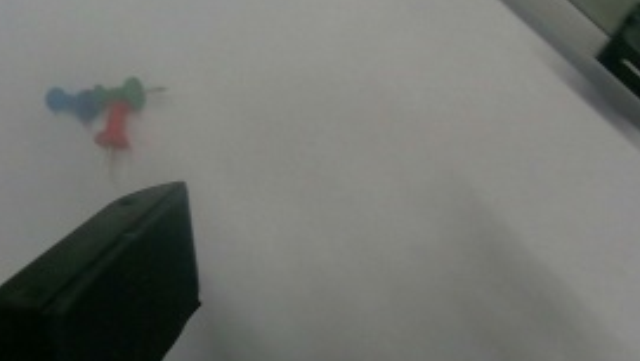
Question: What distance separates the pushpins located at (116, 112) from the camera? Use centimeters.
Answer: It's about 17 centimeters away.

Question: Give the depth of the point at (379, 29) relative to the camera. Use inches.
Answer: It's roughly 6 inches from the lens.

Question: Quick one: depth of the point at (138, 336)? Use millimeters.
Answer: 79 millimeters.

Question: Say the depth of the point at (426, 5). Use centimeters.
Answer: Its depth is about 16 centimeters.

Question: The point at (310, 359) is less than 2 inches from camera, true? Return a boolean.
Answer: false

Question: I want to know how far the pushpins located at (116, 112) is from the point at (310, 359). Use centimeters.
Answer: Around 10 centimeters, point to point.

